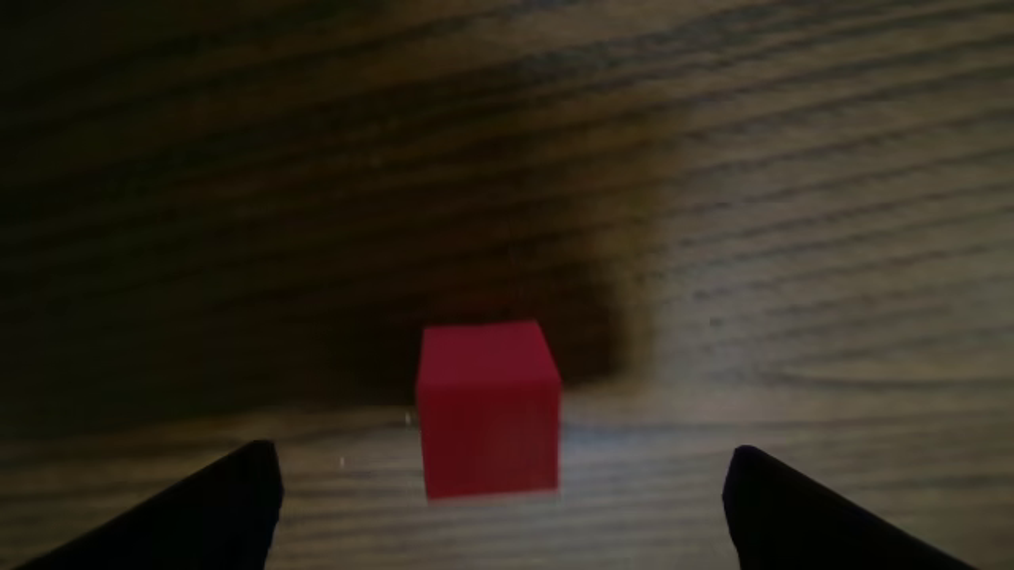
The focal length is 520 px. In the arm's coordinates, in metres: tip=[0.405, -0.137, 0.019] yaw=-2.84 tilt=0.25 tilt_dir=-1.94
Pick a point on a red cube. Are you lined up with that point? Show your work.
Red cube: at (487, 387)
Spot straight below the gripper: (496, 474)
Gap right in the image ≈ -0.002 m
Gap up in the image ≈ 0.018 m
Image right, in the arm's axes = (cos(yaw), sin(yaw)) = (cos(-2.84), sin(-2.84)) = (-0.955, -0.297)
Image up, in the arm's axes = (-sin(yaw), cos(yaw)) = (0.297, -0.955)
Move = gap right × image right + gap up × image up = -0.002 × (-0.955, -0.297) + 0.018 × (0.297, -0.955) = (0.007, -0.017) m
Goal = tip + move = (0.405, -0.137) + (0.007, -0.017) = (0.412, -0.154) m
Length of the move = √(0.007² + (-0.017)²) = 0.018 m
Lined up (within 0.02 m)? 0.018 < 0.02, so yes
